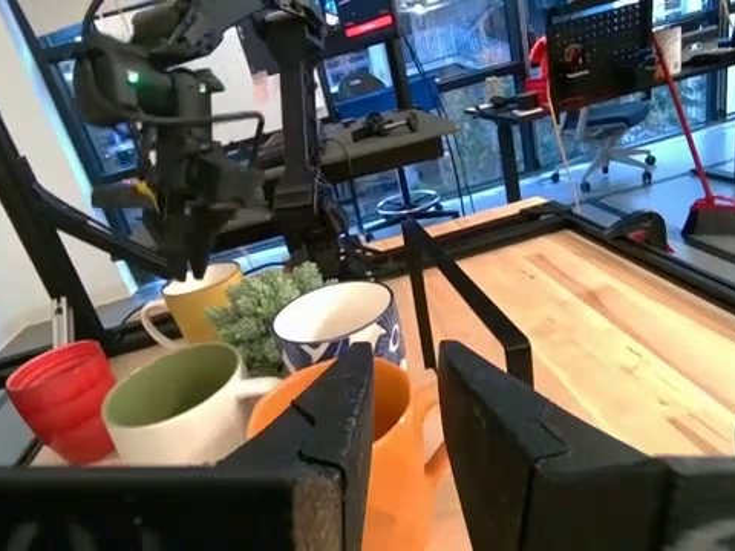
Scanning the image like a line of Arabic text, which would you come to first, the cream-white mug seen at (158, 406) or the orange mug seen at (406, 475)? The orange mug.
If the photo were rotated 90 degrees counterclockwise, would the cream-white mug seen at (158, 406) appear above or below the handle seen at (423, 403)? Below.
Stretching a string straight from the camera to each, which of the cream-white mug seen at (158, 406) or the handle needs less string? The handle.
